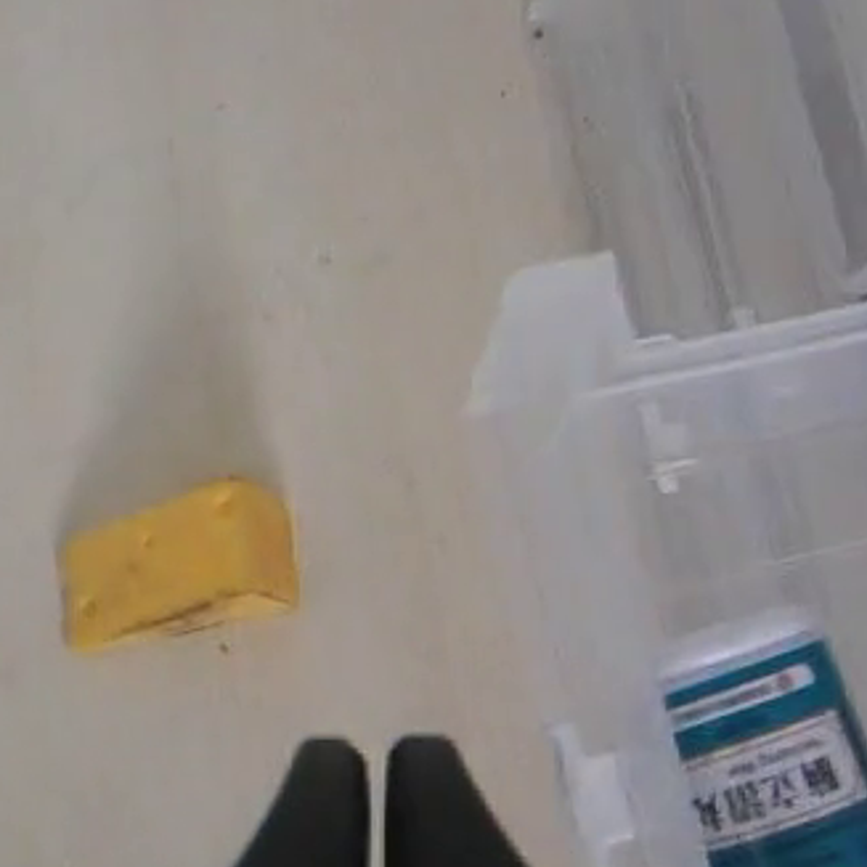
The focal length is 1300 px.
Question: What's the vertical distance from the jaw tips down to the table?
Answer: I'd estimate 28.1 cm.

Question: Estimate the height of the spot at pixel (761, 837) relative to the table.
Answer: It's 18.6 cm up.

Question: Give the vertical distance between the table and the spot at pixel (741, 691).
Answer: Its height is 18.7 cm.

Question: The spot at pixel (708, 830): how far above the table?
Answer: It's 18.0 cm up.

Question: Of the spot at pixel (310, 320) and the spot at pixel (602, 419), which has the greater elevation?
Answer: The spot at pixel (602, 419) is higher.

